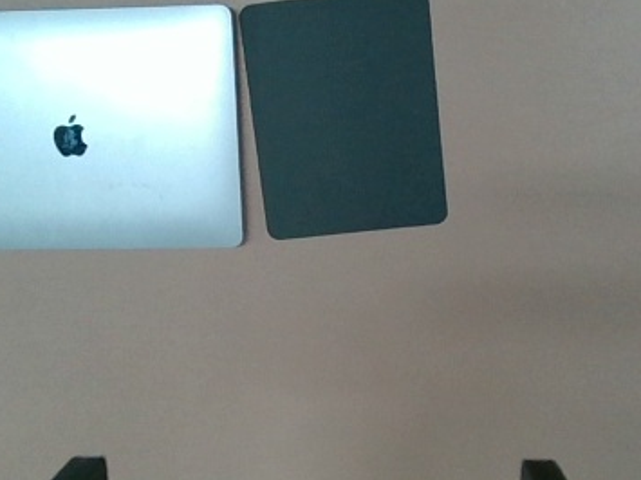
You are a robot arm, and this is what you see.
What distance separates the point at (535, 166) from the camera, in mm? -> Roughly 614 mm.
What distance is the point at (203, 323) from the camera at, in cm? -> I'd say 66.9 cm.
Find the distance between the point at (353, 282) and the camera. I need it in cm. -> I'd estimate 64.9 cm.
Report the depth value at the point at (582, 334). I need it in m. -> About 0.641 m from the camera.
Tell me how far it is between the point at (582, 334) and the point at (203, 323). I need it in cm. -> Around 35.6 cm.
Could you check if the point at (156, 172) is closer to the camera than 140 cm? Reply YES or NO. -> YES
